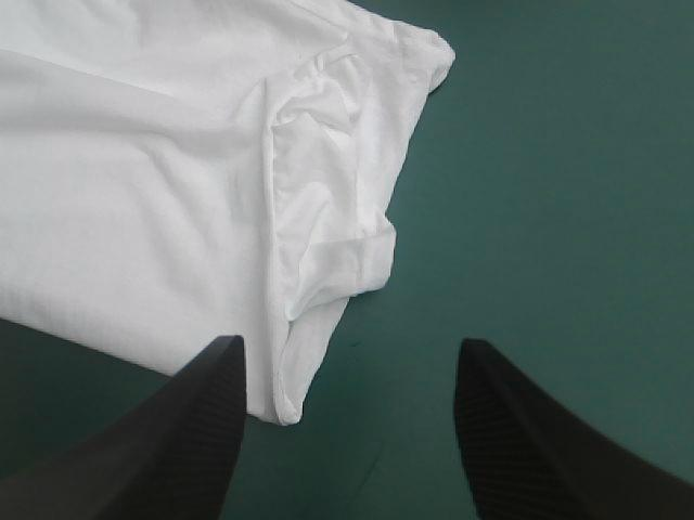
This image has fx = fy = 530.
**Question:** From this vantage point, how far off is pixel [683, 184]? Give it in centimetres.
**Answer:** It's 39 cm away.

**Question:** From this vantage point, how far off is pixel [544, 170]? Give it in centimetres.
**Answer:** Pixel [544, 170] sits about 38 cm away.

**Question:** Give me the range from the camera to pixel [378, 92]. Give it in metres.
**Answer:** 0.38 m.

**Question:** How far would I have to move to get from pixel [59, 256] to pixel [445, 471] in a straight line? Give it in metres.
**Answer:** They're about 0.27 m apart.

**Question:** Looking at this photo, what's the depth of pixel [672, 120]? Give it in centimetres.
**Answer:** Close to 40 cm.

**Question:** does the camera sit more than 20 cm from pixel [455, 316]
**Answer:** Yes

